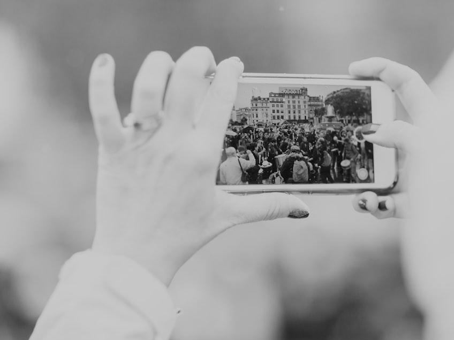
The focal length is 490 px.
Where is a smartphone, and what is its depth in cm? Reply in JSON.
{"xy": [306, 136], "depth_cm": 28.6}
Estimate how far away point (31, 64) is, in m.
0.396
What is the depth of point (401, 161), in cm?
29.6
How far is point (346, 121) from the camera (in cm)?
28.8
